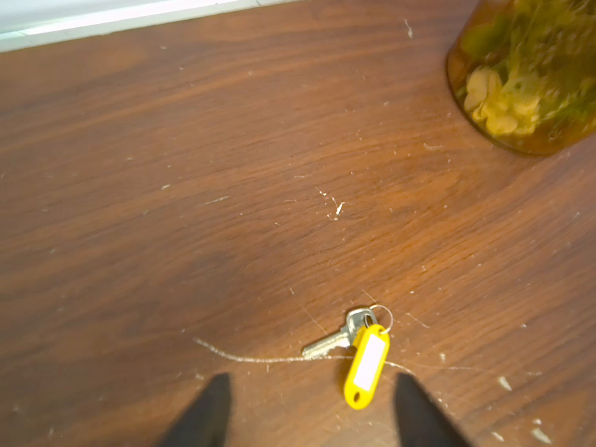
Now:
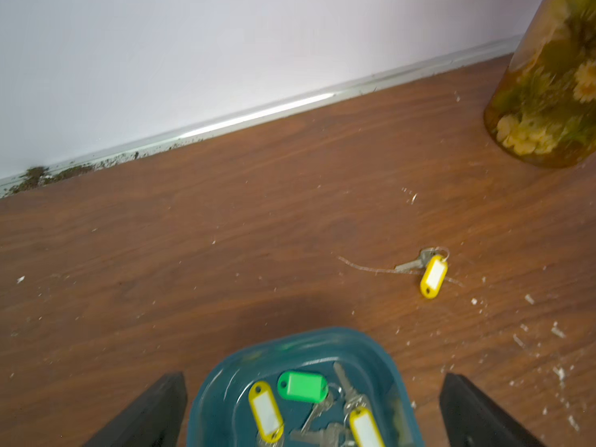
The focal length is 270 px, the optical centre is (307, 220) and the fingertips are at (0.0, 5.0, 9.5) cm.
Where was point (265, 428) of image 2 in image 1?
out of view
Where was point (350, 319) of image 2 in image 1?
out of view
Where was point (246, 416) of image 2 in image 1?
out of view
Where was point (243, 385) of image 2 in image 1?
out of view
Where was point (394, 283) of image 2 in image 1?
[300, 384]
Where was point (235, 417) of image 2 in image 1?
out of view
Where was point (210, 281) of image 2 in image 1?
out of view
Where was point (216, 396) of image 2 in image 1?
out of view
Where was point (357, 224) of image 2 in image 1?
[236, 264]
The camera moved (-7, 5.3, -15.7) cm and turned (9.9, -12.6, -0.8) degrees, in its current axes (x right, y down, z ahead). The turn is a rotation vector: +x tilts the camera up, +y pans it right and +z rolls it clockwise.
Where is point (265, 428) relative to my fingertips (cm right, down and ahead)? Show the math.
Same point in image 1: out of view, so can't triangulate
Depth by eye: about 23.6 cm
Right of the camera: about -3.6 cm
Down from the camera: about 17.0 cm
Offset = (right, down, depth) - fingertips = (-3.6, 17.0, 23.6) - (0.0, 5.0, 9.5) = (-3.6, 12.0, 14.1) cm
If I closed now, would that point be between the fingertips? no
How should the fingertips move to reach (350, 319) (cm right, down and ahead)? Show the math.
Same point in image 1: out of view, so can't triangulate
Depth by eye: about 28.2 cm
Right of the camera: about 4.5 cm
Down from the camera: about 9.6 cm
Offset = (right, down, depth) - fingertips = (4.5, 9.6, 28.2) - (0.0, 5.0, 9.5) = (4.5, 4.6, 18.7) cm
If I closed now, would that point be between the fingertips? no
